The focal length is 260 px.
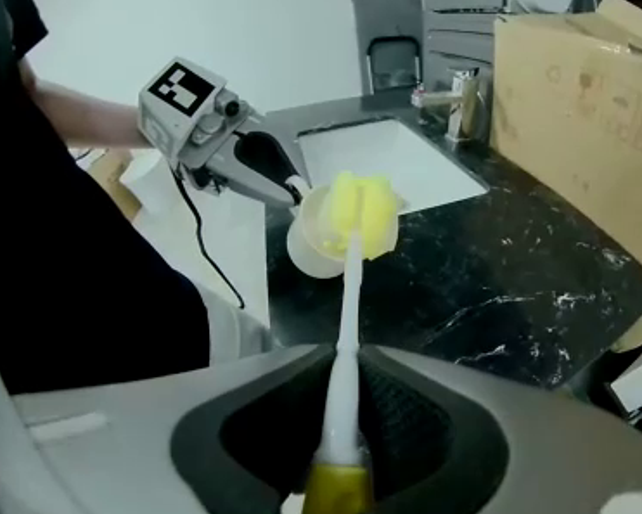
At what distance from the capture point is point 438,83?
901 mm

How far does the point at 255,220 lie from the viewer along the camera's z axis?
1770mm

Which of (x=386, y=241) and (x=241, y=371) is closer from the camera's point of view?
(x=241, y=371)

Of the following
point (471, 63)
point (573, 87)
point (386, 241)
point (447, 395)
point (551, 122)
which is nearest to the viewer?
point (447, 395)

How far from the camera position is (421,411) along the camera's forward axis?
0.068 metres

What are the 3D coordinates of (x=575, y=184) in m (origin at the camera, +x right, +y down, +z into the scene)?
(0.405, -0.103, 0.293)

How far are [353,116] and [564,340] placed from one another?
736 mm

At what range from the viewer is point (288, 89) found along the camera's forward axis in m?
2.058

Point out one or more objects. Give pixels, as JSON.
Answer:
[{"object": "yellow grip", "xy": [331, 507]}]

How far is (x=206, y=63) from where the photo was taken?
1.798m

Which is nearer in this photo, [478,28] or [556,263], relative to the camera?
[556,263]

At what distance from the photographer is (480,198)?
14.53 inches

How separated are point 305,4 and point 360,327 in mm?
2514

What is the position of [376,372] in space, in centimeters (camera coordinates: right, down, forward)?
(2.1, 4.5, 9.7)

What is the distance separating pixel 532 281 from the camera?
0.255 m

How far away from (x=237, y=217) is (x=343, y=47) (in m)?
1.751

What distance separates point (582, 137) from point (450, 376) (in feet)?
1.400

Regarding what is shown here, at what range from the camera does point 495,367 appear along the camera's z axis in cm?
21.0
